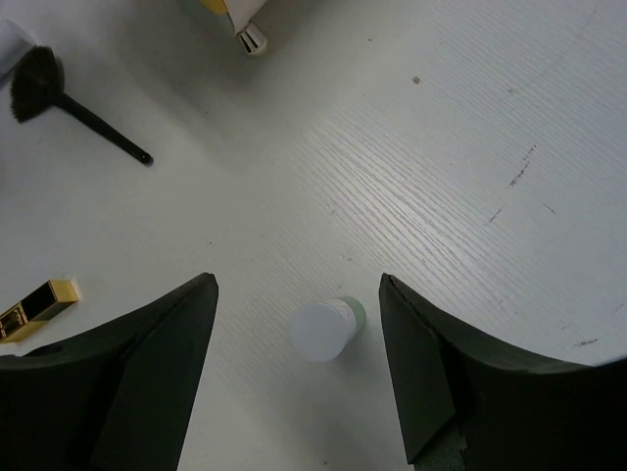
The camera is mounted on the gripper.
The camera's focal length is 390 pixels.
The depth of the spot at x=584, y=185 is 27.9 cm.
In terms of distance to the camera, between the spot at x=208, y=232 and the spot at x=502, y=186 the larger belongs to the spot at x=208, y=232.
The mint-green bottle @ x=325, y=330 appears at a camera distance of 18.9 cm.
